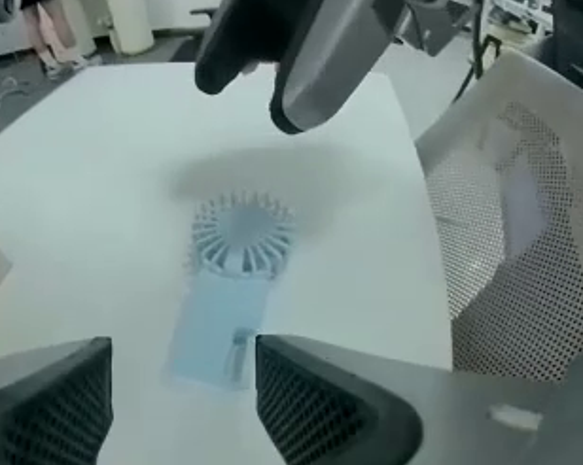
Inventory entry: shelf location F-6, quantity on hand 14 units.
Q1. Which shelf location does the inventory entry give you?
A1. The entry gives shelf location F-6.

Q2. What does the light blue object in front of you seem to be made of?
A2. Plastic

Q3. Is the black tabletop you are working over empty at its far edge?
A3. The tabletop is not black; it is white.

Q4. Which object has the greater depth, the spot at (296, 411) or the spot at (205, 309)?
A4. the spot at (205, 309)

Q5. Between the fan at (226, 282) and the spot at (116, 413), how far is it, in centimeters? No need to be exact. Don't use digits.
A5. eleven centimetres

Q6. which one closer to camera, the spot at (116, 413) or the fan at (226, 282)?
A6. the spot at (116, 413)

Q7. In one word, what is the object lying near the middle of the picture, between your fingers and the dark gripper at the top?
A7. Fan

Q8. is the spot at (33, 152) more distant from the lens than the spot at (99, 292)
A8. yes

